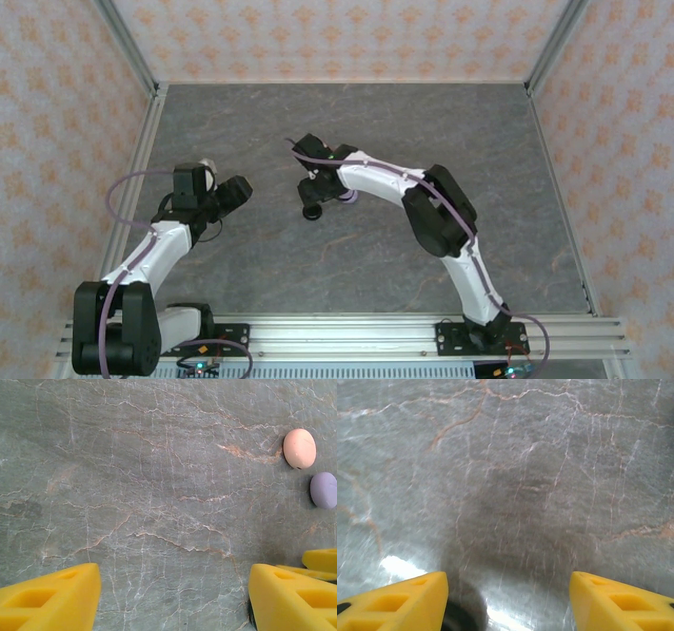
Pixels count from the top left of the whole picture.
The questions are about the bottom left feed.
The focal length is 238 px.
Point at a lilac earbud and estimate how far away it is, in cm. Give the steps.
Location: (324, 490)
Edges: (324, 472), (324, 508)
Span in pixels = 508 − 472 = 36 px
Real span ≈ 4.8 cm
Depth = focal length × real span / span in pixels = 238 × 4.8 / 36 = 31.7 cm
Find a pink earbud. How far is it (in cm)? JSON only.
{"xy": [299, 448], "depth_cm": 27.3}
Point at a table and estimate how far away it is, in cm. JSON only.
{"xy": [133, 463], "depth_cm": 17.8}
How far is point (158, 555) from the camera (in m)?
0.181
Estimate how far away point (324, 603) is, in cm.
7.2
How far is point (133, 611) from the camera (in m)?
0.166
